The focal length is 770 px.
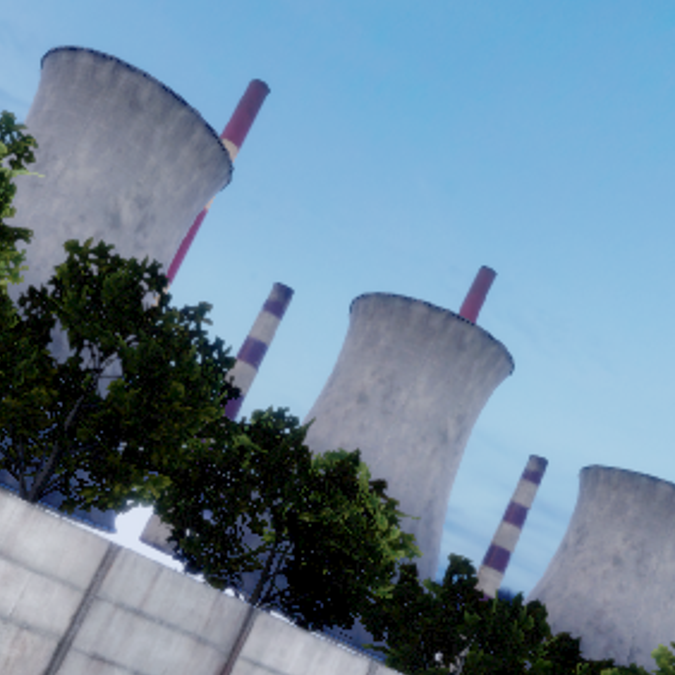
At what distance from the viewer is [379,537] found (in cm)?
2054

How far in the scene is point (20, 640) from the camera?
11.6 metres

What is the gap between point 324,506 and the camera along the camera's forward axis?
19093 millimetres

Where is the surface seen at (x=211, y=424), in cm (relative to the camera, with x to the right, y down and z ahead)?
(-305, 215, 1789)

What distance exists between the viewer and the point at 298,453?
22.1 metres

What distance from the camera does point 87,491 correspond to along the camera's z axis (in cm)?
1544

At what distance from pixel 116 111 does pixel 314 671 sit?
76333 mm

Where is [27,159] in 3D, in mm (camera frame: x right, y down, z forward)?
(-6504, -3624, 15843)

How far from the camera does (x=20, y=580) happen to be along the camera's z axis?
38.3ft

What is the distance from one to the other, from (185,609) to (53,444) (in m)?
7.28

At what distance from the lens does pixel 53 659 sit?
11.8 m

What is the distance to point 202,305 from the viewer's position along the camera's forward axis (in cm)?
1754

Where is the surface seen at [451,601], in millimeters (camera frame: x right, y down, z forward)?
(3356, 8110, 22893)

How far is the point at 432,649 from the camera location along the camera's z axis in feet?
72.7

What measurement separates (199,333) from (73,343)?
2.79m

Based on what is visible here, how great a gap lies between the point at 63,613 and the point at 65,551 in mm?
1060
